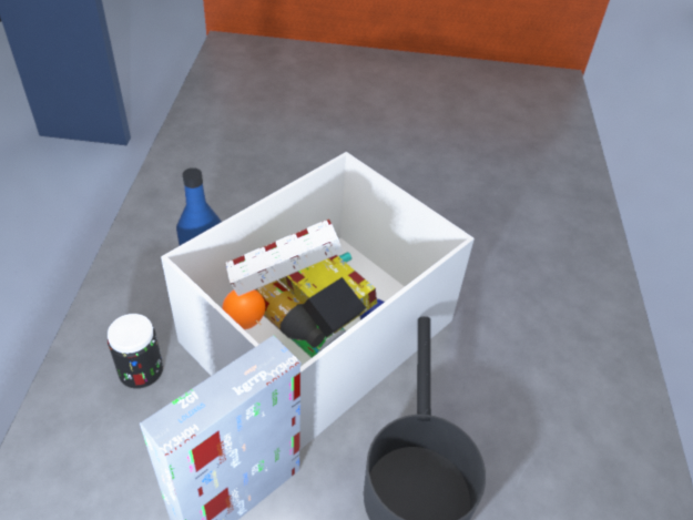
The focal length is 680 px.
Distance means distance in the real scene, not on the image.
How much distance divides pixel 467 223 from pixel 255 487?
0.738 m

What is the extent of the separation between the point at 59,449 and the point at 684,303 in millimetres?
1898

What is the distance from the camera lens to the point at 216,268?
1153 millimetres

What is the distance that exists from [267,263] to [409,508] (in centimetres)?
42.7

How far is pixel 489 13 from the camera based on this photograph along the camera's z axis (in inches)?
71.82

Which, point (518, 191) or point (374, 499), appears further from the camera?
point (518, 191)

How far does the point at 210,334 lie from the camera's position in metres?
1.056

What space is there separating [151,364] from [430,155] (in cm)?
83.4

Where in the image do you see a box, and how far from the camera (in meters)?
[334, 306], 1.027 meters

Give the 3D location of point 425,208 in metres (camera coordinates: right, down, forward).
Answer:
(0.135, -0.087, 1.153)

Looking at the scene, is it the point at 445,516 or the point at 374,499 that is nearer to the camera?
the point at 374,499

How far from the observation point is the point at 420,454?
3.542 ft

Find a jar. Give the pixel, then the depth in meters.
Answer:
(135, 350), 1.062 meters

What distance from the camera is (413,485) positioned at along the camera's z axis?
1.044 metres

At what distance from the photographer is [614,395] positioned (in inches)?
46.39

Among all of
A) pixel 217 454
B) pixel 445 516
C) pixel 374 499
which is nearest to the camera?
pixel 217 454

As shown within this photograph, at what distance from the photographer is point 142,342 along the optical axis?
3.480 feet

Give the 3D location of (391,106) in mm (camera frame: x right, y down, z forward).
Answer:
(118, -396, 1737)

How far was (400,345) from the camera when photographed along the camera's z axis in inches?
44.99
